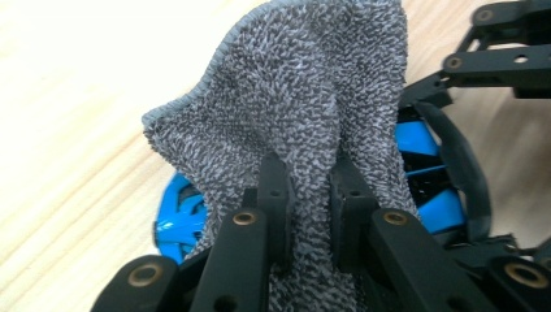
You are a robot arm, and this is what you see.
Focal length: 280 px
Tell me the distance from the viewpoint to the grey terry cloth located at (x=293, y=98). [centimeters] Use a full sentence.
From the viewpoint of this photo, the grey terry cloth located at (x=293, y=98) is 8.7 centimetres away.
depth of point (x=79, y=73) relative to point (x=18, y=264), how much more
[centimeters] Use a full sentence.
The range offset of point (x=79, y=73) beyond point (x=18, y=264) is 3.9 centimetres.
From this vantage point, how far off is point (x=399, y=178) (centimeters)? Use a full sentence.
Seen from the camera, point (x=399, y=178) lies at a depth of 9.1 centimetres.
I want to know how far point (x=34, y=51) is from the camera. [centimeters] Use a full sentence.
The distance from the camera to point (x=34, y=51) comes out to 18.9 centimetres.
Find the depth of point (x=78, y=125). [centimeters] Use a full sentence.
Measured from the camera, point (x=78, y=125) is 17.1 centimetres away.
